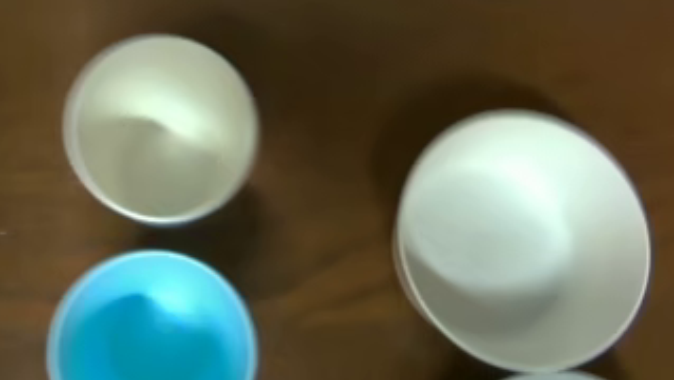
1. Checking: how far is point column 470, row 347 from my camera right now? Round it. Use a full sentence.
In this image, the depth of point column 470, row 347 is roughly 0.32 m.
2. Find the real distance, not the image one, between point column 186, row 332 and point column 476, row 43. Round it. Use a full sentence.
Measured in 3D, the distance from point column 186, row 332 to point column 476, row 43 is 0.22 m.
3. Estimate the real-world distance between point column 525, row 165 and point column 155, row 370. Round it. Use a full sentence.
distance from point column 525, row 165 to point column 155, row 370 is roughly 0.21 m
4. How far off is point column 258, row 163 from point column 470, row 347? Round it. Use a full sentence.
The Euclidean distance from point column 470, row 347 to point column 258, row 163 measures 0.13 m.
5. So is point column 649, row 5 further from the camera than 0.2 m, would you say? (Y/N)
Y.
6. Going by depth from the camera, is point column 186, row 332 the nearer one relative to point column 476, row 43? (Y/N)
Y.
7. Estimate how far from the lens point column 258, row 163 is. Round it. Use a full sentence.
Point column 258, row 163 lies at roughly 0.36 m from the camera.
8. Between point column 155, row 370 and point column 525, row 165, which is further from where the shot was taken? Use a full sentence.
Of point column 525, row 165 and point column 155, row 370, the more distant from the viewpoint is point column 525, row 165.
